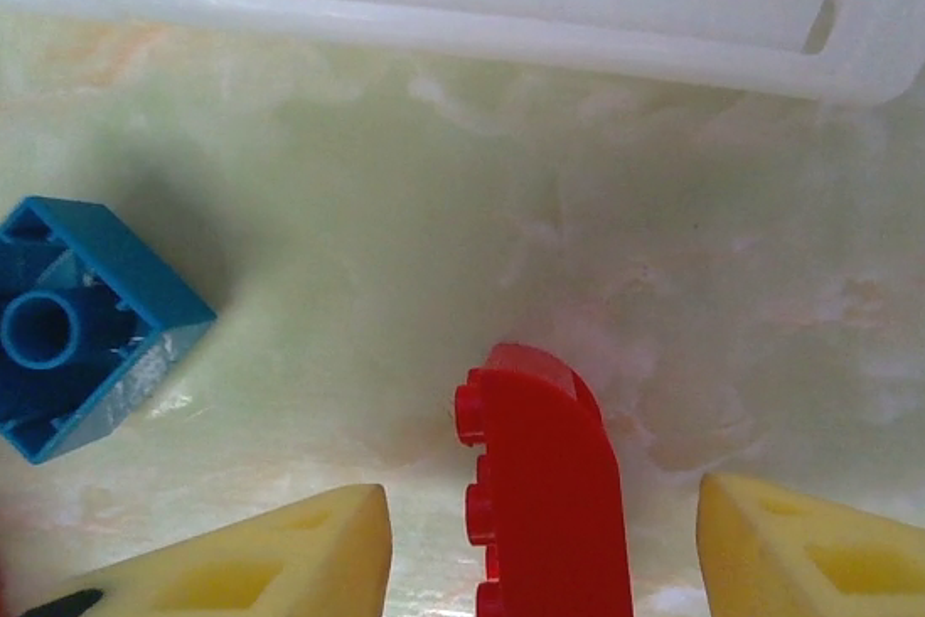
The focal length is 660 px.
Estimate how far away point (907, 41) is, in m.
0.089
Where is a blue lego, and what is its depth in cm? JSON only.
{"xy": [93, 317], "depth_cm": 11.1}
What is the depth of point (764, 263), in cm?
12.6
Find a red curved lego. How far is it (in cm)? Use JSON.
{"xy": [546, 496], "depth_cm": 9.5}
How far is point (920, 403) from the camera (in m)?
0.125
